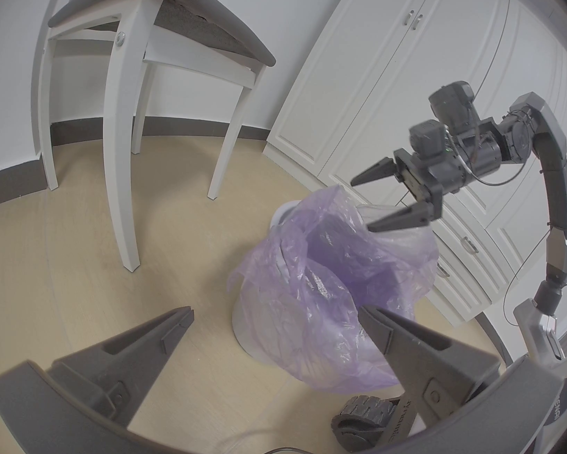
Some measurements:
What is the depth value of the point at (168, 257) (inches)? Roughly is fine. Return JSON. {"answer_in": 14}
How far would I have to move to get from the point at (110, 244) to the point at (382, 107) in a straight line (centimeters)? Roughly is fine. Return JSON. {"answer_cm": 106}
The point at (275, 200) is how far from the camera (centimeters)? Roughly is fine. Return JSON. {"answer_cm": 74}
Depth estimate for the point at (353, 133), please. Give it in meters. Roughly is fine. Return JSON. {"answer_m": 0.77}
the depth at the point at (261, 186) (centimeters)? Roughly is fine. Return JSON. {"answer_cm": 77}
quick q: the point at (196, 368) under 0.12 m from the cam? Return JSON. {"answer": false}
